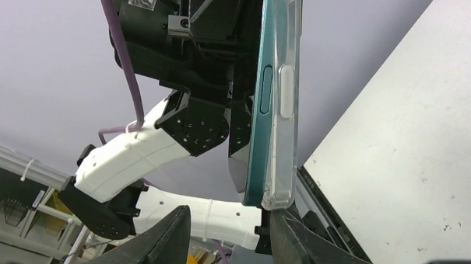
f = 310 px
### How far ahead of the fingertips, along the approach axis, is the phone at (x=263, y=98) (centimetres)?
1.1 centimetres

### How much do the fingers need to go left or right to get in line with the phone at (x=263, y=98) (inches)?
0.5 inches right

